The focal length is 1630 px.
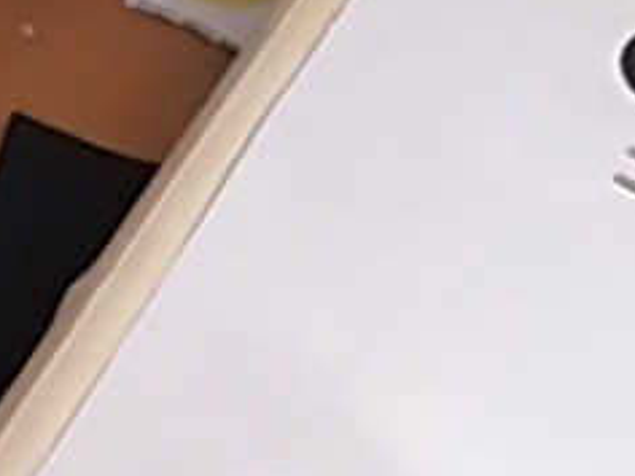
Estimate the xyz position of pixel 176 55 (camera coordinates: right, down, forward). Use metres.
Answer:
(-0.080, -0.104, 0.930)

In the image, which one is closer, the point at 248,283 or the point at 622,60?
the point at 248,283

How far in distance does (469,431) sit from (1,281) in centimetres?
27.7

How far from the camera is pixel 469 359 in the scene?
0.667 m

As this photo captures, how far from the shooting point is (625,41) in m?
0.743

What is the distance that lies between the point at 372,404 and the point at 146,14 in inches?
14.27

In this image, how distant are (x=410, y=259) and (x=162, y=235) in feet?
0.331

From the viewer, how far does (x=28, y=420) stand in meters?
0.623

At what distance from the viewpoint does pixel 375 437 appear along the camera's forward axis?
64.4 centimetres

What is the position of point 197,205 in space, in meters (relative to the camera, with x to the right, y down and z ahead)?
(-0.049, -0.013, 0.678)

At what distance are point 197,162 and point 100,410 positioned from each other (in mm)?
119

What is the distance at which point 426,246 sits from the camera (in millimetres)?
684

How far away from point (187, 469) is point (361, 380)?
7.9 centimetres

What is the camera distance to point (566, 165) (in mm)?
711

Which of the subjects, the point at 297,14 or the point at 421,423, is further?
the point at 297,14

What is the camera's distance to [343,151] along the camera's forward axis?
694 mm

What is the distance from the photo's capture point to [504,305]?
0.679 meters

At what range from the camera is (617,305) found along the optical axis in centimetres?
68.5

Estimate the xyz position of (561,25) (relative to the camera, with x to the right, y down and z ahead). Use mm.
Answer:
(106, -94, 739)

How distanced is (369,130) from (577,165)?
3.46 inches
